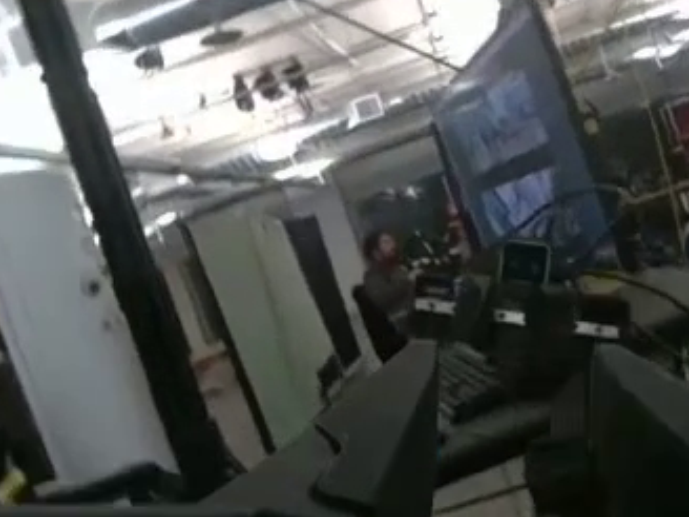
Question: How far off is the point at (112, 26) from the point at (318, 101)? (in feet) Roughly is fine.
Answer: 5

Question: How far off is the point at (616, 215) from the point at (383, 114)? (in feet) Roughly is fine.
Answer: 13

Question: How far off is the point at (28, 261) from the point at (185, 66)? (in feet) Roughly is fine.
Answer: 5

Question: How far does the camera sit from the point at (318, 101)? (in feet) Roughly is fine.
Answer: 16

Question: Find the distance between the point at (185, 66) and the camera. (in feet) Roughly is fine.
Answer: 16

